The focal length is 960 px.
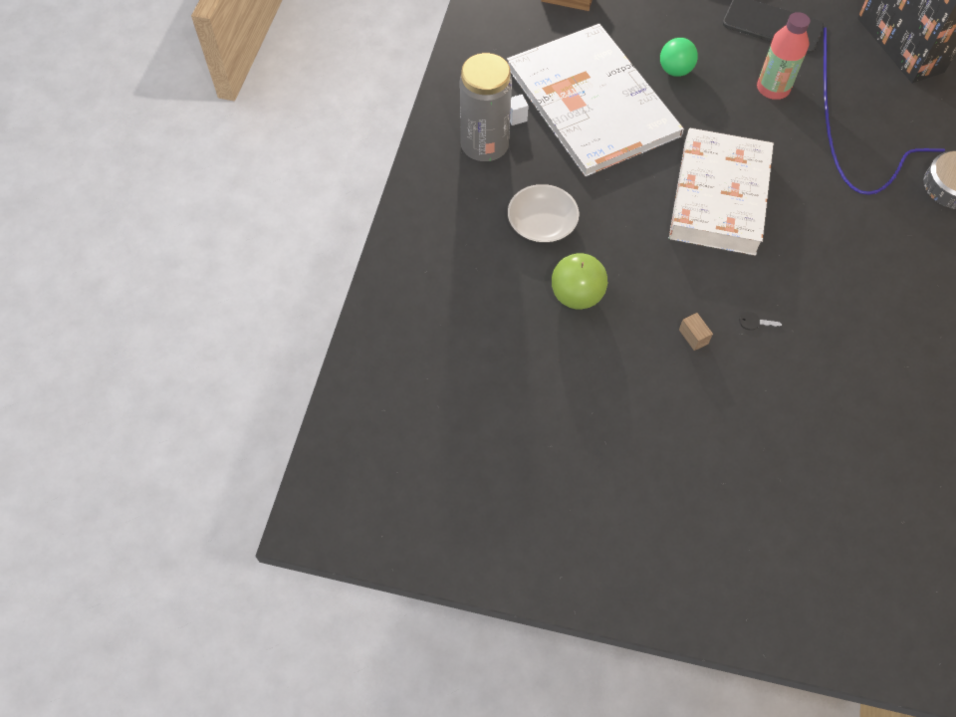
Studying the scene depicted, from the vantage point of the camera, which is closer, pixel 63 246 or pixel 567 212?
pixel 567 212

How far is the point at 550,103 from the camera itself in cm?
144.6

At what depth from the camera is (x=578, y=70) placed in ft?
4.850

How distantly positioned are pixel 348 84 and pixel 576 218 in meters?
1.314

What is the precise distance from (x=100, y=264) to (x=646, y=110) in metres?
1.359

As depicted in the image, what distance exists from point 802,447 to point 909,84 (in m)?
0.669

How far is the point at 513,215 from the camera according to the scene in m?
1.353

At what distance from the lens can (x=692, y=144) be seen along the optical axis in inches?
54.64

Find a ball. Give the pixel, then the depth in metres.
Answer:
[678, 57], 1.452 metres

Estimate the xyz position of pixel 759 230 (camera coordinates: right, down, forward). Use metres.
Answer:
(0.387, -0.176, 1.316)

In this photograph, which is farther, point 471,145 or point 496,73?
point 471,145

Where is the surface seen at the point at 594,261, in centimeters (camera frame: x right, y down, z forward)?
(15.2, -12.7, 125.5)

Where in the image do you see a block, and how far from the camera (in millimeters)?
[695, 332], 1248 millimeters

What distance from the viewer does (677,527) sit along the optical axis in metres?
1.150

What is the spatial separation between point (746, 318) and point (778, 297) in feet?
0.199

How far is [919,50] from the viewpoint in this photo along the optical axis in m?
1.452

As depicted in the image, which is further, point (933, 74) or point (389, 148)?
point (389, 148)

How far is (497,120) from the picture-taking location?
1.337 m

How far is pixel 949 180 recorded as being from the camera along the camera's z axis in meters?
1.358
